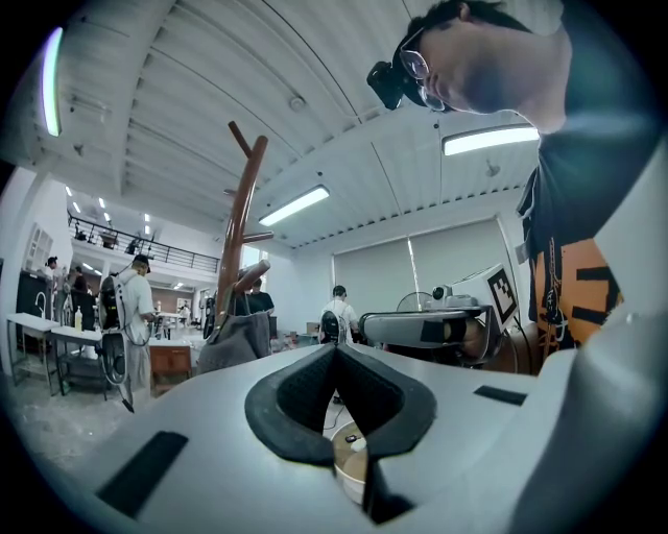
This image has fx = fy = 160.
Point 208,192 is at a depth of 1.922 m.
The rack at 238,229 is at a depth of 0.256 m.
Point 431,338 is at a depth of 0.124 m.
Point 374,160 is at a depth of 1.681 m.
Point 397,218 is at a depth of 2.996 m.
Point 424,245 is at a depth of 2.841 m.
